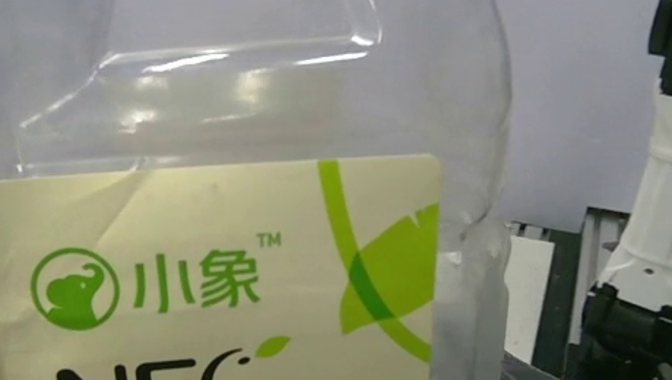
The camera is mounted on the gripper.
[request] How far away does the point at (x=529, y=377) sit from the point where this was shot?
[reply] Measured from the camera, the point at (x=529, y=377) is 4.0 inches away.
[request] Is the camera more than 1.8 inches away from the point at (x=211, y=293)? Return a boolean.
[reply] true
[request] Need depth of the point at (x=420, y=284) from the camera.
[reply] The camera depth at the point at (x=420, y=284) is 2.8 inches.
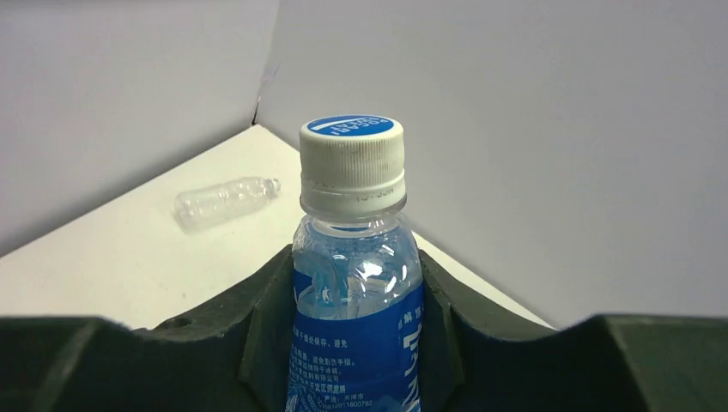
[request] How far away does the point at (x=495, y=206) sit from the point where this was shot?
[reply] Measured from the camera, the point at (x=495, y=206) is 30.8 inches away.
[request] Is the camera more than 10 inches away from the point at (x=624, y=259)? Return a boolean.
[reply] true
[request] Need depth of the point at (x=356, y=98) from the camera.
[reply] The camera depth at the point at (x=356, y=98) is 31.4 inches.
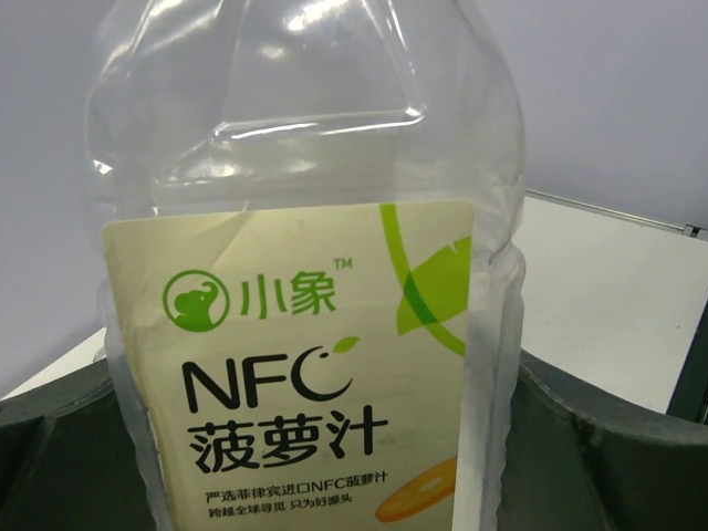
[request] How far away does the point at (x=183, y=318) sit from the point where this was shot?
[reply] Measured from the camera, the point at (x=183, y=318) is 2.6 inches away.
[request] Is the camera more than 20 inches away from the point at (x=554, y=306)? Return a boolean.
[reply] true
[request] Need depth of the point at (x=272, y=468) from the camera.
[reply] The camera depth at the point at (x=272, y=468) is 3.0 inches.
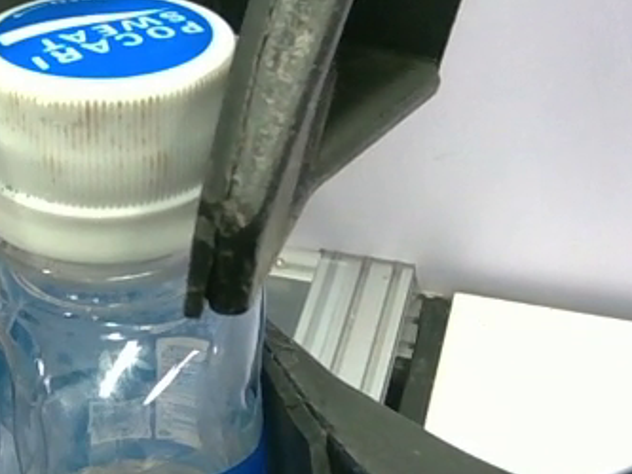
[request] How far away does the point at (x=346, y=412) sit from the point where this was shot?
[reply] Measured from the camera, the point at (x=346, y=412) is 3.9 inches away.
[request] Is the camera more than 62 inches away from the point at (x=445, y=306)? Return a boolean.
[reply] false
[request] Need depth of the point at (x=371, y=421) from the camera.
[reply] The camera depth at the point at (x=371, y=421) is 3.8 inches.
